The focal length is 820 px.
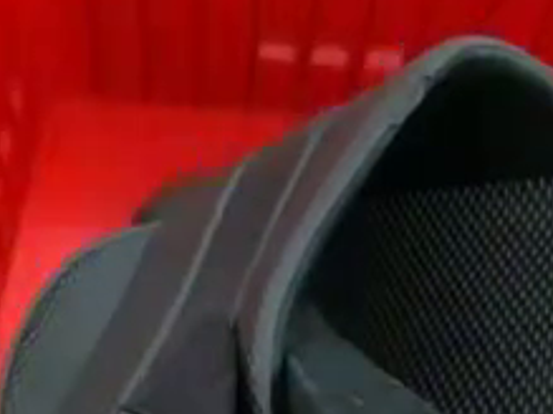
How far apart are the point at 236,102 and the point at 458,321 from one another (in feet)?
1.30

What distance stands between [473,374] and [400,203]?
34mm

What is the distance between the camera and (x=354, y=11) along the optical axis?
0.46 meters

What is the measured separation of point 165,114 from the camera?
536mm

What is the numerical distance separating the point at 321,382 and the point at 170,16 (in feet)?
1.38

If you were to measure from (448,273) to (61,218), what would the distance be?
1.202ft

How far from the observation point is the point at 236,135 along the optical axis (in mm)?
534

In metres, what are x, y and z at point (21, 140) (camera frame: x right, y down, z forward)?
(-0.153, -0.040, 0.470)

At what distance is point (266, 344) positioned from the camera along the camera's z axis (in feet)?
0.30

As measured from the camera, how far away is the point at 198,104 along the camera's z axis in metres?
0.54

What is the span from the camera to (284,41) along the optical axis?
0.49m

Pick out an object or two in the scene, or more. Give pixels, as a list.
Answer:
- strap (213, 311)

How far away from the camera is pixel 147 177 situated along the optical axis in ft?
1.66

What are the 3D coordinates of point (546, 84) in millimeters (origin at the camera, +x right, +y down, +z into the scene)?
(47, -22, 152)

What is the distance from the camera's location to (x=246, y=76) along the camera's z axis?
1.684ft
